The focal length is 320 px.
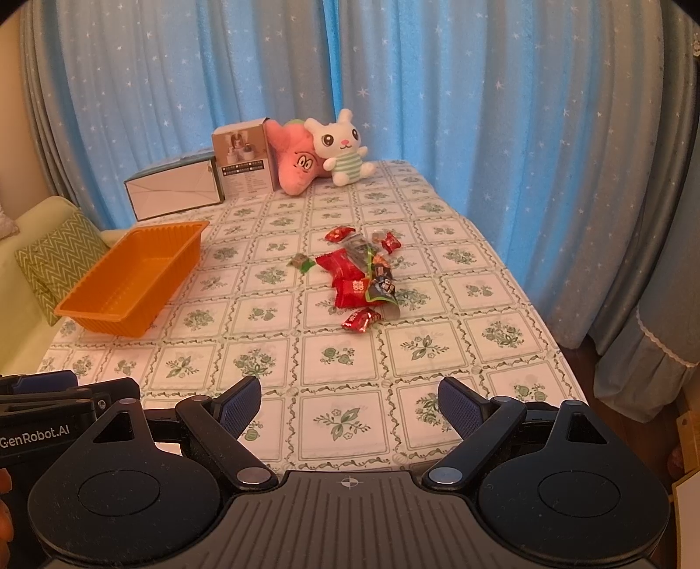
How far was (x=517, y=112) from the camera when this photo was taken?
29.00 inches

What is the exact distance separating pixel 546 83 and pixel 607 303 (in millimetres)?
878

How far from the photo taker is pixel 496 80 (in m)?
0.70

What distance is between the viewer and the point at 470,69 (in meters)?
0.72

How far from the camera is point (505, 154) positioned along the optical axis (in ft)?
2.74

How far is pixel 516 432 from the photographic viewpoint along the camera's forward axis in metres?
0.07

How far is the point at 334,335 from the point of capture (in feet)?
1.30

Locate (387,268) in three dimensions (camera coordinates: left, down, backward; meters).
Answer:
(-0.051, -0.046, -0.431)

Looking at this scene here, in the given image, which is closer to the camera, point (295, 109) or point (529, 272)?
point (295, 109)

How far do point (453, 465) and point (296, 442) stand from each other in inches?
10.33

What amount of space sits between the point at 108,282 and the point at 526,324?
69.9 centimetres

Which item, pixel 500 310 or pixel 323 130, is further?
pixel 323 130

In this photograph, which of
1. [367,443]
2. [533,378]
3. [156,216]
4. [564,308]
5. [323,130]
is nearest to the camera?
[367,443]

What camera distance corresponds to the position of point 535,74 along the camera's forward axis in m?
0.66

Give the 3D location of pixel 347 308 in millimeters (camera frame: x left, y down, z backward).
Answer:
(2, 8, -432)

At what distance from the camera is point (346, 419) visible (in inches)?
12.14

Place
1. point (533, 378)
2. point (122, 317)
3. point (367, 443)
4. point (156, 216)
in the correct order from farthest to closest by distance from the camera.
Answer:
point (156, 216)
point (122, 317)
point (533, 378)
point (367, 443)

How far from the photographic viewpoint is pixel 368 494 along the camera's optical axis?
0.05 m

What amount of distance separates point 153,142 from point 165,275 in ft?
3.08

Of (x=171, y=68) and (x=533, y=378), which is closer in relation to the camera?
(x=533, y=378)

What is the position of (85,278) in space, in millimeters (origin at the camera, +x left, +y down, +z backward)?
(474, -44, -445)

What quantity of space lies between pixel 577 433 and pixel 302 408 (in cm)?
28.7

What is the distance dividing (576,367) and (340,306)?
4.154 ft
